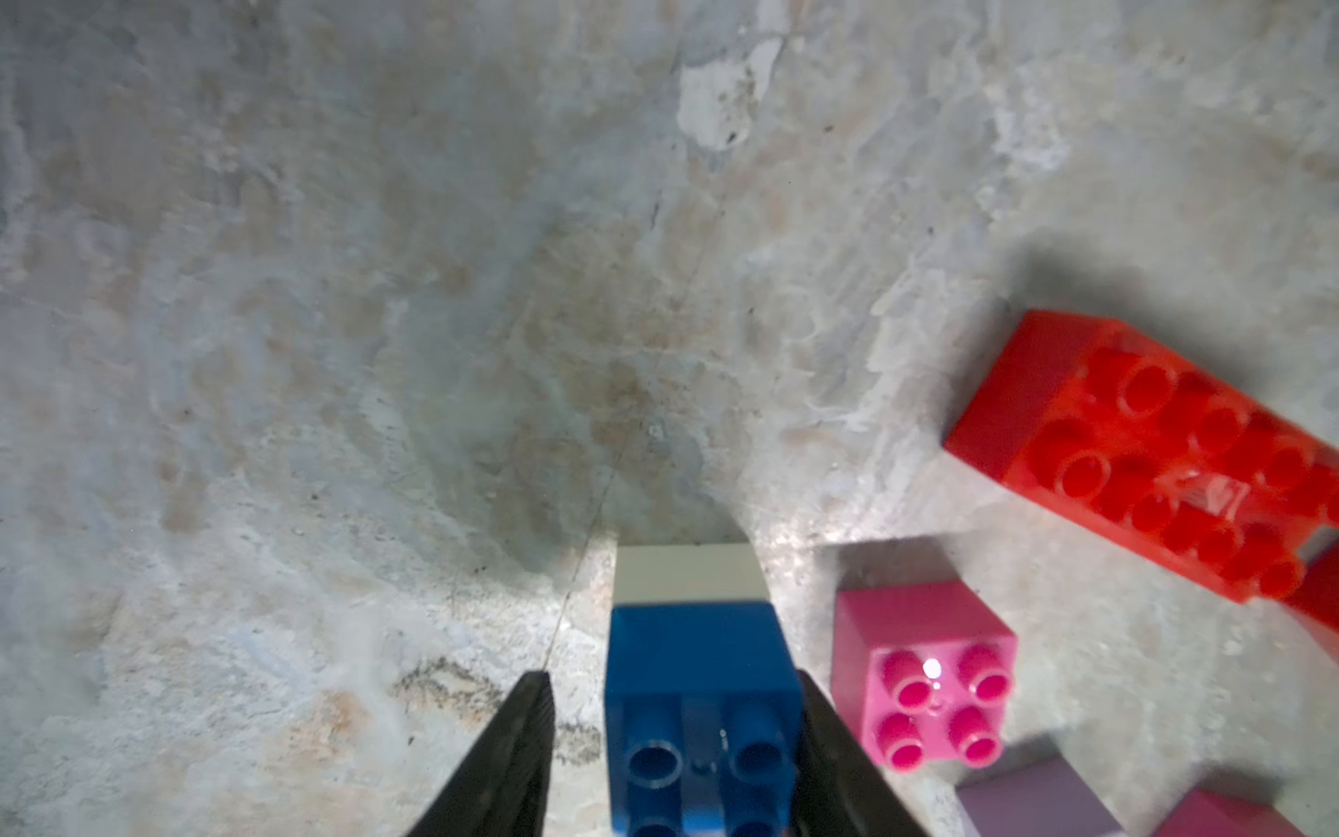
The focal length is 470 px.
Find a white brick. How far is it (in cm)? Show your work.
Position in the image: (684, 572)
Edge pixels: (614, 577), (762, 571)
Span in pixels = √((762 − 614)² + (577 − 571)²) = 148 px
Real span ≈ 3.2 cm
Distance = focal length × real span ÷ span in pixels = 470 × 3.2 ÷ 148 = 10.2 cm
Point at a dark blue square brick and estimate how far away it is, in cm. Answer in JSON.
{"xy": [696, 674], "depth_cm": 8.1}
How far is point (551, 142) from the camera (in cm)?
8.8
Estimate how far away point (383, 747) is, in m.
0.130
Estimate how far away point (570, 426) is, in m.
0.104
